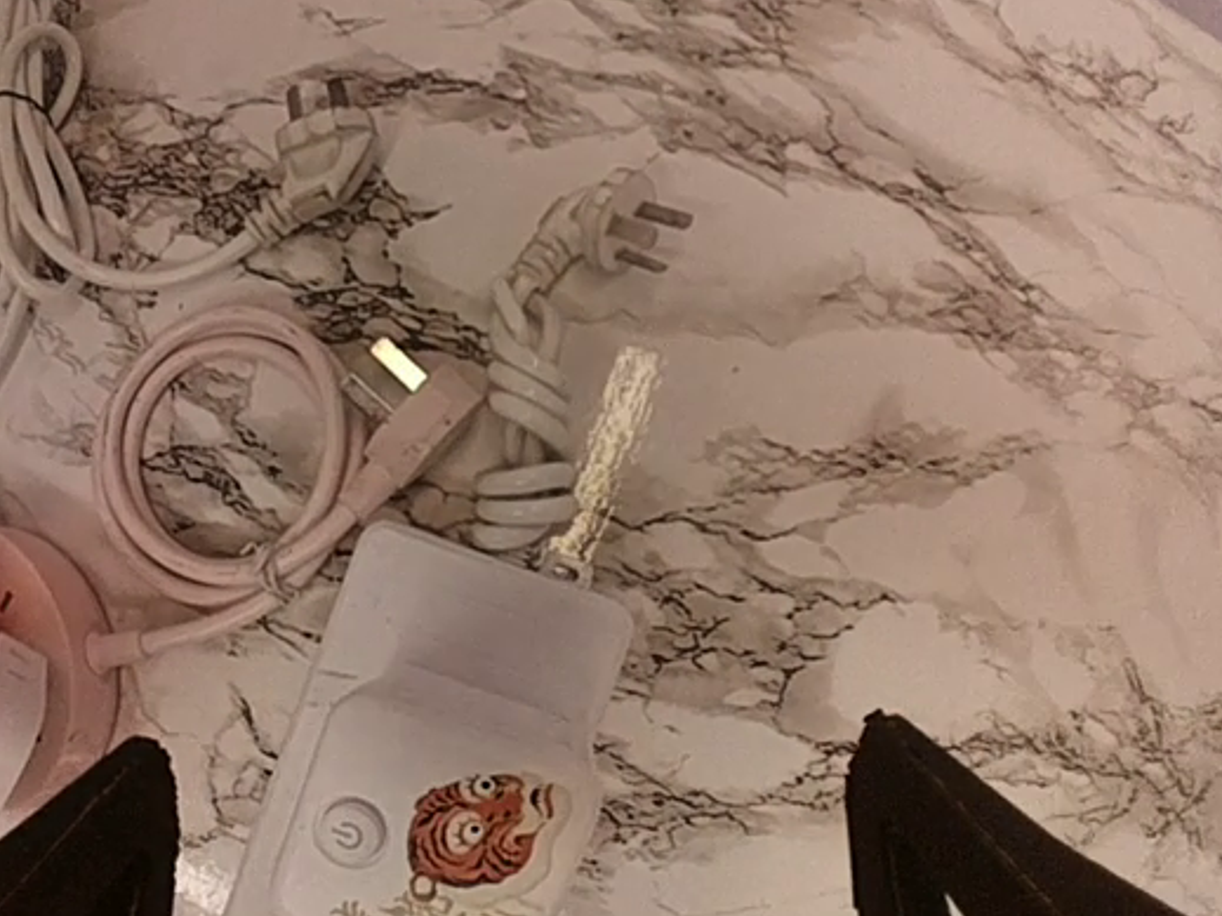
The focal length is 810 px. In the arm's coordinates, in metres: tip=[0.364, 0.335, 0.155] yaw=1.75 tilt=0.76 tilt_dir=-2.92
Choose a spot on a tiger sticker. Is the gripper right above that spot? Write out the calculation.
Tiger sticker: pixel (483, 832)
Where the gripper would land: (517, 734)
Error right in the image ≈ -0.007 m
Error up in the image ≈ -0.019 m
Image right, in the arm's axes = (cos(yaw), sin(yaw)) = (cos(1.75), sin(1.75)) = (-0.178, 0.984)
Image up, in the arm's axes = (-sin(yaw), cos(yaw)) = (-0.984, -0.178)
Move = error right * image right + error up * image up = -0.007 * (-0.178, 0.984) + (-0.019) * (-0.984, -0.178) = (0.020, -0.004) m
Goal = tip + move = (0.364, 0.335) + (0.020, -0.004) = (0.384, 0.331) m
Distance to move = sqrt(0.020^2 + (-0.004)^2) = 0.02040 m
Lined up (within 0.02 m)? 0.02040 >= 0.02, so no
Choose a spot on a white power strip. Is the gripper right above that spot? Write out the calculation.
White power strip: pixel (436, 790)
Where the gripper would land: (517, 734)
Error right in the image ≈ -0.015 m
Error up in the image ≈ -0.011 m
Image right, in the arm's axes = (cos(yaw), sin(yaw)) = (cos(1.75), sin(1.75)) = (-0.178, 0.984)
Image up, in the arm's axes = (-sin(yaw), cos(yaw)) = (-0.984, -0.178)
Move = error right * image right + error up * image up = -0.015 * (-0.178, 0.984) + (-0.011) * (-0.984, -0.178) = (0.013, -0.013) m
Goal = tip + move = (0.364, 0.335) + (0.013, -0.013) = (0.377, 0.322) m
Distance to move = sqrt(0.013^2 + (-0.013)^2) = 0.018 m
Lined up (within 0.02 m)? 0.018 < 0.02, so yes
